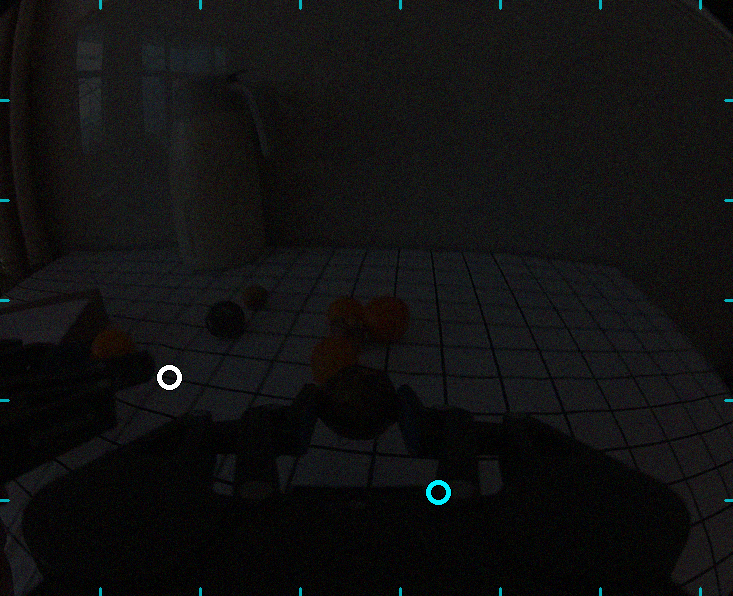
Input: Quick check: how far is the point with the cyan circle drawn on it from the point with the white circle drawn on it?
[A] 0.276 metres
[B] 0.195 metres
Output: A
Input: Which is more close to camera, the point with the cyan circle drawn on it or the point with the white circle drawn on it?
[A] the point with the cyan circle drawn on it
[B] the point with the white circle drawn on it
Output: A
